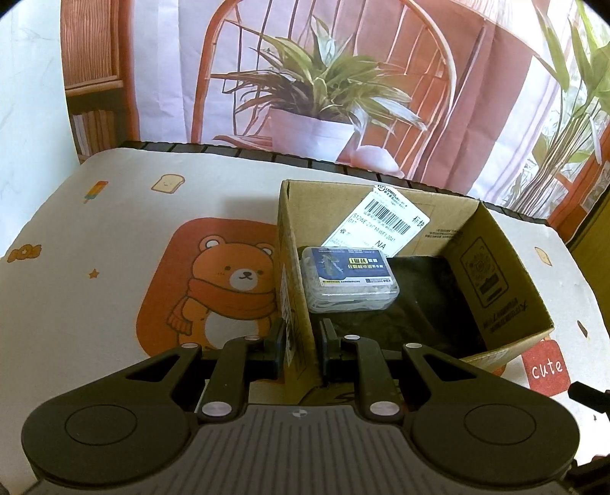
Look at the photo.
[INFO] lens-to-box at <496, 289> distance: 0.23 meters.
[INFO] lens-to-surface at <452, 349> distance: 0.23 meters.
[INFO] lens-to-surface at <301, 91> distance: 0.38 meters.
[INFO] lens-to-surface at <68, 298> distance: 0.21 meters.
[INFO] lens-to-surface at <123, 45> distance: 0.30 meters.
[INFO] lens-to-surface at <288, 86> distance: 0.38 meters.
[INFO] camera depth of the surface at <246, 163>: 0.41 meters.
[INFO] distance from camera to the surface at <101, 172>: 0.35 meters.
